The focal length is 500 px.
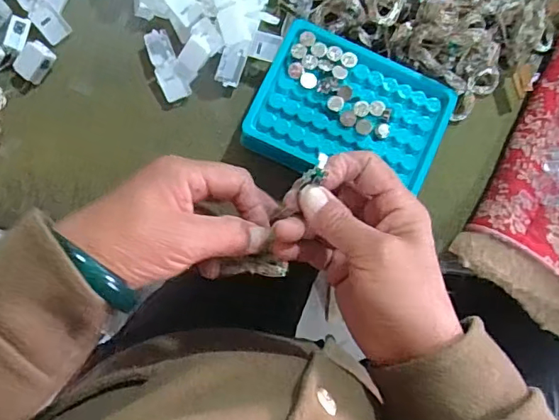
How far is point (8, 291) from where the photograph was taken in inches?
9.41

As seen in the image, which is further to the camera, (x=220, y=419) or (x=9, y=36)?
(x=9, y=36)

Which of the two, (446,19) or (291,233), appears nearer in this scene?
(291,233)

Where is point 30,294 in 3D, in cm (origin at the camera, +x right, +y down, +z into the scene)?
(-11.9, 4.1, 24.2)

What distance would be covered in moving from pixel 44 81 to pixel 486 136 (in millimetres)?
339

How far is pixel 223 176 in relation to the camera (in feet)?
0.972

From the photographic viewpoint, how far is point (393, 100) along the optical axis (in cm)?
36.2

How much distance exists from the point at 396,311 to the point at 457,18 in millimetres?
216

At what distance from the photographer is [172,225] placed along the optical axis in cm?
26.6

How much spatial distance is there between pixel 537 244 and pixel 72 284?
309 mm

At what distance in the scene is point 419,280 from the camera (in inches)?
10.53

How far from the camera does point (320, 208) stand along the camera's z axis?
0.953 feet

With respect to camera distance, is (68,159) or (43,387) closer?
(43,387)

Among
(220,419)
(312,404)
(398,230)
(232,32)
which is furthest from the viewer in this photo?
(232,32)

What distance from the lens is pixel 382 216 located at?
296 millimetres

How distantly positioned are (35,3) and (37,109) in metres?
0.081

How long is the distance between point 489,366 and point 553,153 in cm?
19.2

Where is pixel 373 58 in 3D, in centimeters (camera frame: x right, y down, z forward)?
(6.7, -10.8, 36.2)

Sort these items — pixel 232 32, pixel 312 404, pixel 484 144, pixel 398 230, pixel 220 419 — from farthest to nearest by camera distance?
pixel 484 144
pixel 232 32
pixel 398 230
pixel 312 404
pixel 220 419

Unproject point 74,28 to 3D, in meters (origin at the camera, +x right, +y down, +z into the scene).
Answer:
(-0.156, -0.139, 0.386)

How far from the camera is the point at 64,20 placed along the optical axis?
0.384 m

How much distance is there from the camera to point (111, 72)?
38.2cm

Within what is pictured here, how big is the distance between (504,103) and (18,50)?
369 millimetres
